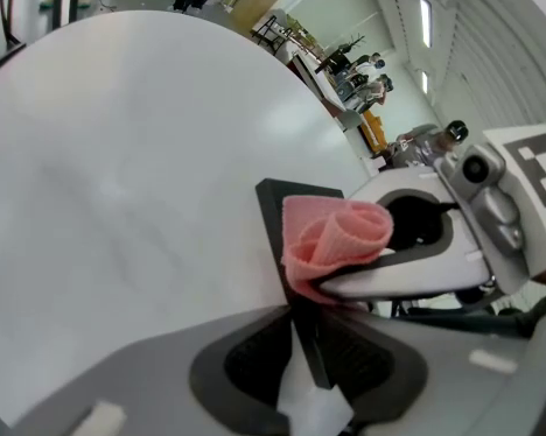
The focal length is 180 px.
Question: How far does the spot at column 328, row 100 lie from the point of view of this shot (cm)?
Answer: Approximately 121.8 centimeters.

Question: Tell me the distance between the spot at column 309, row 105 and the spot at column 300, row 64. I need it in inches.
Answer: The distance is about 59.9 inches.

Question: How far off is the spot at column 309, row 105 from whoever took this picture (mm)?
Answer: Its depth is about 260 millimeters.

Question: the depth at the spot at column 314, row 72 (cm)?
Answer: Its depth is about 119.9 centimeters.

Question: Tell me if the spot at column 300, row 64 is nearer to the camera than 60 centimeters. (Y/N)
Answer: N

